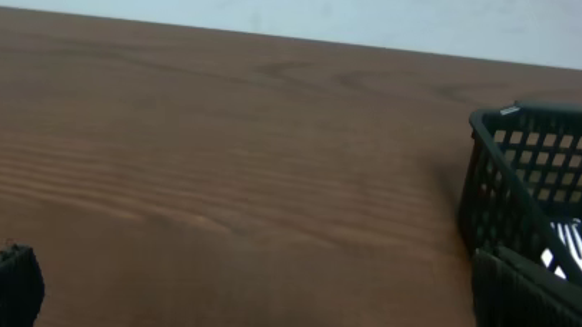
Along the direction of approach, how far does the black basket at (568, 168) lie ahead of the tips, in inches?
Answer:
8.3 inches.
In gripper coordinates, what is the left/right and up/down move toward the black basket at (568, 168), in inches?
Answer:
9.0 inches to the right and 4.5 inches down.
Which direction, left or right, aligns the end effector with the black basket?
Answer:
Right.
